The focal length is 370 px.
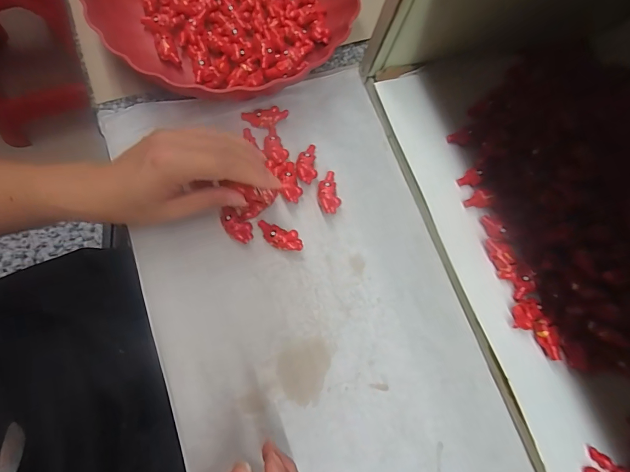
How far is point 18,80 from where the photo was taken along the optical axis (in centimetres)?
108.1

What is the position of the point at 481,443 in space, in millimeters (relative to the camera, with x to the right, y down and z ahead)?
(125, 159, 294)

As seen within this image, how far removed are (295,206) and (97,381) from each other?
0.255m

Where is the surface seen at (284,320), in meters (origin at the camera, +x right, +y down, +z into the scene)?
(-0.026, 0.068, 0.294)

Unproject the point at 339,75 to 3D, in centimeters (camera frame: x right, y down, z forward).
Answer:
(2.3, -16.0, 37.0)

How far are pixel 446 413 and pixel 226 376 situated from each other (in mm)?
172

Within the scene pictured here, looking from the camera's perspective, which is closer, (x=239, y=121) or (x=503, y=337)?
(x=503, y=337)

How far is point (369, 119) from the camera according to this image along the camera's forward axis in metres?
0.365

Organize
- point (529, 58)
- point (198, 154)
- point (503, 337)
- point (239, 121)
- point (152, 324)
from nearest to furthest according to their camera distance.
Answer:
point (198, 154) → point (152, 324) → point (503, 337) → point (239, 121) → point (529, 58)

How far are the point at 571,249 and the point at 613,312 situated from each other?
0.177ft

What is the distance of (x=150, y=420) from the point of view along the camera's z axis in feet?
1.134

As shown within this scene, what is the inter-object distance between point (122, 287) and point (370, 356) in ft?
0.890

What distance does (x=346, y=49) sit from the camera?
0.380 m

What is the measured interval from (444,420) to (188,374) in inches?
7.81

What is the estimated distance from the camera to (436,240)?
328 mm

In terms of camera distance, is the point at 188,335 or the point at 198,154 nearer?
the point at 198,154

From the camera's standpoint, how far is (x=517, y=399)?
288mm

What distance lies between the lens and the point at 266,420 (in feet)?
0.885

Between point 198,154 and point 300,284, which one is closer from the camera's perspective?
point 198,154

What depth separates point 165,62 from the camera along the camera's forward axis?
0.336m

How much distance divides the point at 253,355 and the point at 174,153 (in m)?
0.161

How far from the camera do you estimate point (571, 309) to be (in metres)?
0.305

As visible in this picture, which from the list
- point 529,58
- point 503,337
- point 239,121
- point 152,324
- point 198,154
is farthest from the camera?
point 529,58
